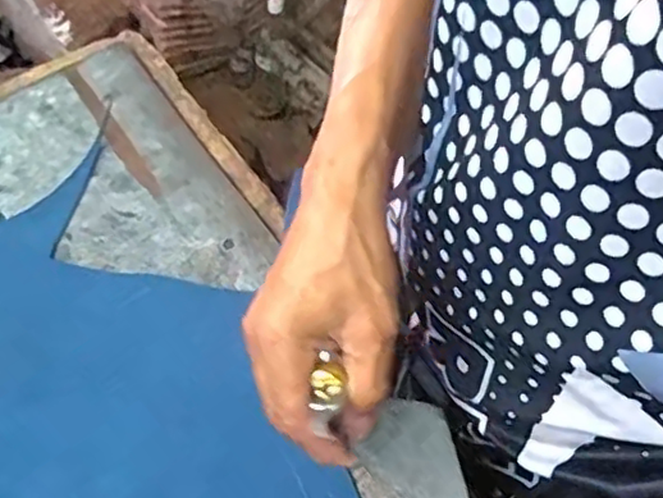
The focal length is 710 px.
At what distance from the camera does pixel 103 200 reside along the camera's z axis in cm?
50.8

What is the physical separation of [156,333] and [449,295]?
0.19 m

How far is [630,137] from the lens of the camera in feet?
0.77

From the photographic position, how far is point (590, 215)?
10.33 inches

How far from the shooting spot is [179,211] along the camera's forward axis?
0.51 meters

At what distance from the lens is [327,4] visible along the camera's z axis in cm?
182.0

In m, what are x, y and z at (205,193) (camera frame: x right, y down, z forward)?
(-0.089, -0.037, 0.513)

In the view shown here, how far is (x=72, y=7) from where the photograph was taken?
194.5 cm

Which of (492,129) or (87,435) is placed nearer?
(492,129)

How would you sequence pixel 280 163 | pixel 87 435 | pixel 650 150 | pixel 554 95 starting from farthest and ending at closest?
pixel 280 163
pixel 87 435
pixel 554 95
pixel 650 150

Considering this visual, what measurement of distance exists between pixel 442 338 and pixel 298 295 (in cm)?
11.2

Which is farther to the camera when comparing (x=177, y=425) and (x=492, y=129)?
(x=177, y=425)

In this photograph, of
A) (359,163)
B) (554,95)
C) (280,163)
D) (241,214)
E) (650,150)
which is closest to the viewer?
(650,150)

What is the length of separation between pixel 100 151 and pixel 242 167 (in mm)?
101

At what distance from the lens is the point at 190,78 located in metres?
1.89

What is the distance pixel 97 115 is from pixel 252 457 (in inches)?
11.26

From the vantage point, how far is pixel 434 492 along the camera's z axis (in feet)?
1.16

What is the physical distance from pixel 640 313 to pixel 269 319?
16.2 centimetres

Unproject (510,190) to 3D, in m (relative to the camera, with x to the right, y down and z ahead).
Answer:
(0.073, -0.023, 0.292)

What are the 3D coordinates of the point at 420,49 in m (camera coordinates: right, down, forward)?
(0.046, -0.101, 0.378)

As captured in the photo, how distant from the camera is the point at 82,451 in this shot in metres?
0.41

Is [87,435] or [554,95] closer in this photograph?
[554,95]
